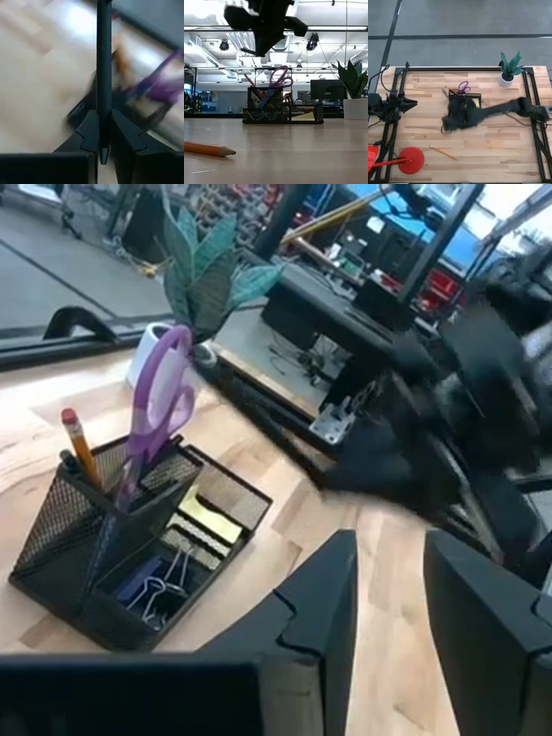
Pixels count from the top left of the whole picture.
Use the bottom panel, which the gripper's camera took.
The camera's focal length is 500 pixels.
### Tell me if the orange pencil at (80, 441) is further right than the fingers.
No

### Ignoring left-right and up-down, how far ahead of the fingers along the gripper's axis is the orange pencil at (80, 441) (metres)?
Approximately 0.176m

